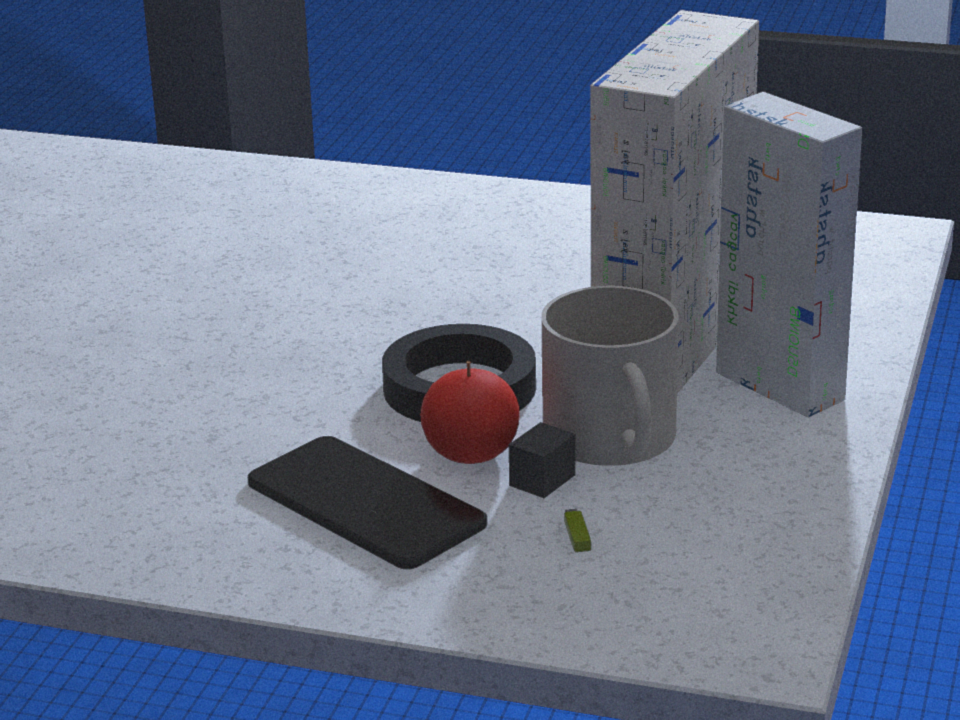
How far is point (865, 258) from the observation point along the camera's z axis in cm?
170.7

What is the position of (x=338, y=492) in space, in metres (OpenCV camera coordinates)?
(-0.091, 0.085, 1.399)

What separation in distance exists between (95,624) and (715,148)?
20.78 inches

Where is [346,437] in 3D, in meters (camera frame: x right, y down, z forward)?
(-0.091, 0.053, 1.478)

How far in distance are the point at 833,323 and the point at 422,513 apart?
12.35 inches

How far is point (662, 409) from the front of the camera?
1.433 m

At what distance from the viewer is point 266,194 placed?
1847mm

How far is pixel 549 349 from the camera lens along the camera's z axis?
4.671 ft

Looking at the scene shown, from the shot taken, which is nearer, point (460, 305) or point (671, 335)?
point (671, 335)

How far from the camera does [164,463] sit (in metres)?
1.453

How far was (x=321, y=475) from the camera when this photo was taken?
1418 mm

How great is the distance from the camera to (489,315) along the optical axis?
1.635 meters

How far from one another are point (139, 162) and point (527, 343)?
52.7 centimetres

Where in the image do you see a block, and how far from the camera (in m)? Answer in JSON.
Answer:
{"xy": [542, 460], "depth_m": 1.389}

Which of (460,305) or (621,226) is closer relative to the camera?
(621,226)

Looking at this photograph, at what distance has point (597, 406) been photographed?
1416 millimetres

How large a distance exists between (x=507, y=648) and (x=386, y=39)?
359.3cm
